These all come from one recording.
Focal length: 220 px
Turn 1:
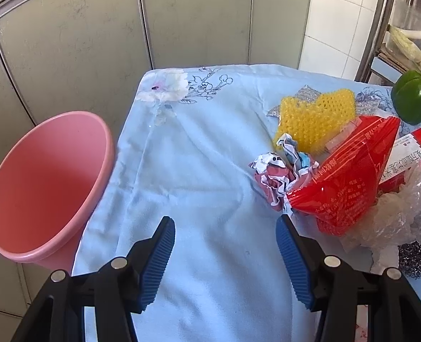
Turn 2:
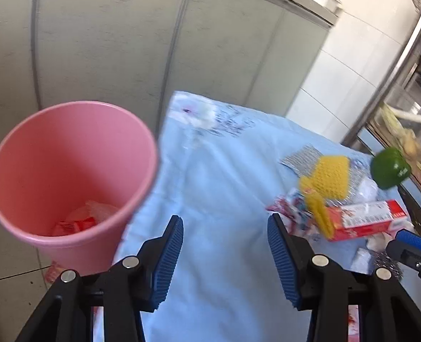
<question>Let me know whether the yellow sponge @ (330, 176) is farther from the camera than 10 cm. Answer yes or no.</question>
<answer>Yes</answer>
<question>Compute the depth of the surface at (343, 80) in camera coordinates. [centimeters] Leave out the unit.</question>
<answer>85.3</answer>
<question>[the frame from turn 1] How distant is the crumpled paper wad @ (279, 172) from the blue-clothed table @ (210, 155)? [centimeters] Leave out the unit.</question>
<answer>8.5</answer>
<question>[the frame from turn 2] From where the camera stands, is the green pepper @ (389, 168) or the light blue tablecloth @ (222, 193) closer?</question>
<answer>light blue tablecloth</answer>
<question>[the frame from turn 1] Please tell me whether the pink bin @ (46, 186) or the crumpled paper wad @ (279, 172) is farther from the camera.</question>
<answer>pink bin</answer>
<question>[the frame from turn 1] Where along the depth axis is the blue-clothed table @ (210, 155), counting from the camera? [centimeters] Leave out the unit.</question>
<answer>22.7</answer>
